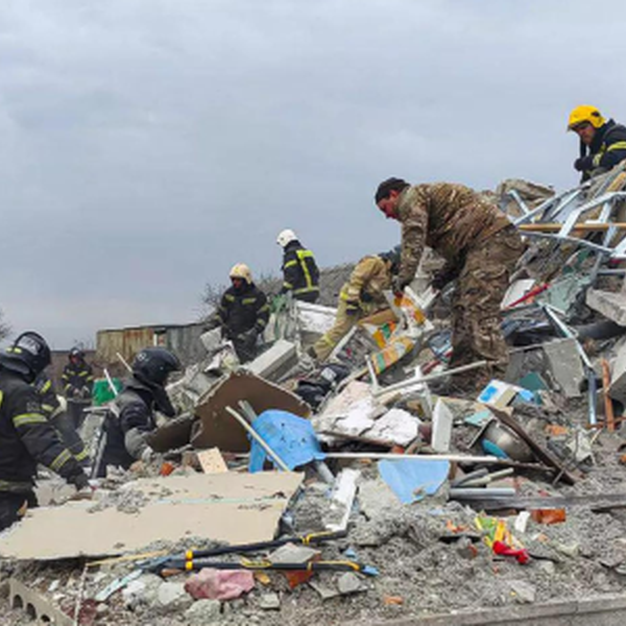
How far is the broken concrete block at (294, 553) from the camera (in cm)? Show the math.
Edges: (269, 553), (320, 553)
True size ≈ 21.7 cm
Size in pixels = 320 - 269 = 51 px
Focal length ≈ 720 px
Depth = focal length · true size / size in pixels = 720 · 21.7 / 51 = 306.4 cm
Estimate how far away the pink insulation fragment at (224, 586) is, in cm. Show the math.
Edges: (184, 583), (254, 585)
True size ≈ 28.5 cm
Size in pixels = √((254 - 184)² + (585 - 583)²) = 70 px
Depth = focal length · true size / size in pixels = 720 · 28.5 / 70 = 293.1 cm
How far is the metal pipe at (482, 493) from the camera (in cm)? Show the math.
Edges: (448, 493), (516, 493)
True size ≈ 37.2 cm
Size in pixels = 516 - 448 = 68 px
Depth = focal length · true size / size in pixels = 720 · 37.2 / 68 = 393.9 cm
